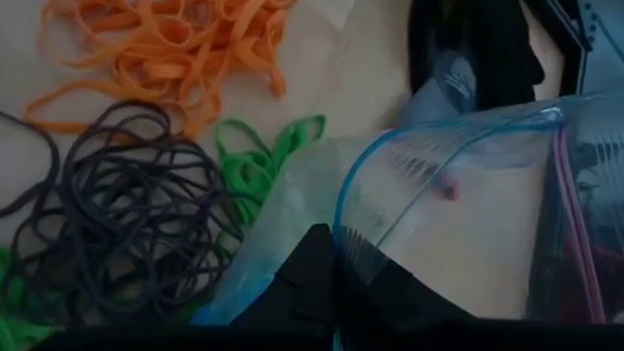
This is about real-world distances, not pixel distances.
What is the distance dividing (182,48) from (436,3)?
0.805 feet

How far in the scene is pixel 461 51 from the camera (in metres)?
0.37

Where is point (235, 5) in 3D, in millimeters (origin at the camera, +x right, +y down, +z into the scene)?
(-45, -99, 226)

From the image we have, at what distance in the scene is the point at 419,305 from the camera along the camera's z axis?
2.47 inches

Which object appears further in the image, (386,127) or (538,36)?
(538,36)

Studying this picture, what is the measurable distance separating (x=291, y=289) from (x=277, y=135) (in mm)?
193

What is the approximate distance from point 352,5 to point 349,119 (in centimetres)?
9.4

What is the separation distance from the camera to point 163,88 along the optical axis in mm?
207

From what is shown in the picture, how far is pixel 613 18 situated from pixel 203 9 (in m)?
3.56

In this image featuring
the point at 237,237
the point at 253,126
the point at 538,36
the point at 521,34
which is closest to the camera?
the point at 237,237

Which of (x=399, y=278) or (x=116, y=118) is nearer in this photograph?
(x=399, y=278)

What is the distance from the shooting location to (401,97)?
33.0cm

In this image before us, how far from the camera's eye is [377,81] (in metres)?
0.32

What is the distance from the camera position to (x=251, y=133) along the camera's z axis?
24.3cm

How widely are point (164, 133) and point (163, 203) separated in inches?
1.49

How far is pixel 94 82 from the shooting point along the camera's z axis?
192 millimetres

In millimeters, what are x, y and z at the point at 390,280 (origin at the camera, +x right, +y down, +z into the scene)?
(14, 19, 71)

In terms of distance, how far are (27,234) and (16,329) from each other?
0.04 m

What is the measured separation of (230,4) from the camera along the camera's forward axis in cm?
22.5

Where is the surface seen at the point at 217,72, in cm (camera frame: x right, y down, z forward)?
(-5.5, -6.0, 22.8)

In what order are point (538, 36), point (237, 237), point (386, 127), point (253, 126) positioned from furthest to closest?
point (538, 36) > point (386, 127) > point (253, 126) > point (237, 237)

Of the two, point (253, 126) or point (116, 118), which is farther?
point (253, 126)

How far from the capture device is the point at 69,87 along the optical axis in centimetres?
18.6
